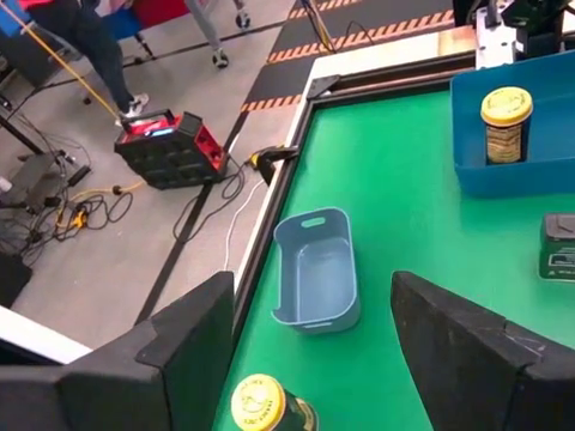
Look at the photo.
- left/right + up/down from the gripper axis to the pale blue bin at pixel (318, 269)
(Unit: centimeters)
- Right 4.1 cm; down 19.0 cm.
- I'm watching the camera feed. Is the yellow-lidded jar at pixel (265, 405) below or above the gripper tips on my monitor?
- Below.
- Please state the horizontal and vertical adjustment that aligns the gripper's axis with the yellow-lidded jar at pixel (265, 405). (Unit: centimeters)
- Left 2.3 cm; down 21.4 cm.
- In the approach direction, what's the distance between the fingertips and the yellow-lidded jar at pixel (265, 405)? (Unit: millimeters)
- Approximately 167 mm.
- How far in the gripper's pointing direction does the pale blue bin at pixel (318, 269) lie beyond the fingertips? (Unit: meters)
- Approximately 0.377 m.
